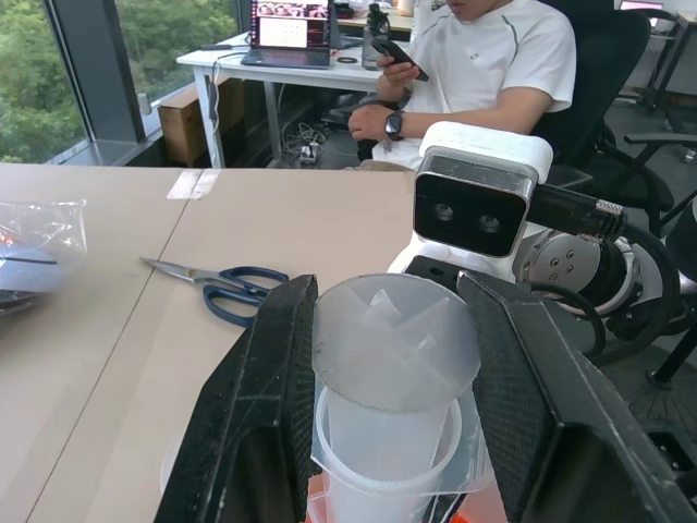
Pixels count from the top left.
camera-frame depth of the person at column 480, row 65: 977 mm
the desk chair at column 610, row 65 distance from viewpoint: 892 mm
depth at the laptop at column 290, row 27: 1411 mm
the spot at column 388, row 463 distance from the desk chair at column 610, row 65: 1059 mm
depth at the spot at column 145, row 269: 463 mm
